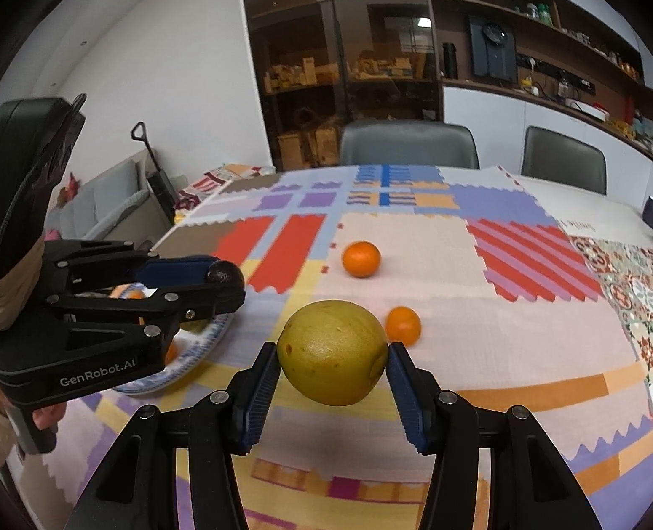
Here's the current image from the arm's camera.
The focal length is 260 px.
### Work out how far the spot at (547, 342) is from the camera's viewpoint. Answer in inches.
approx. 6.6 in

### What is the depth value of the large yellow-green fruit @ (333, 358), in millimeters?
approx. 89 mm

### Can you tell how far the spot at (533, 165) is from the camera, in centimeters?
approx. 58.6 cm

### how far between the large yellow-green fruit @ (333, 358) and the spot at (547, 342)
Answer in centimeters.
approx. 22.1 cm

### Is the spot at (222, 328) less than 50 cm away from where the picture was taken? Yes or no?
yes

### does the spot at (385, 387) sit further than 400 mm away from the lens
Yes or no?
no

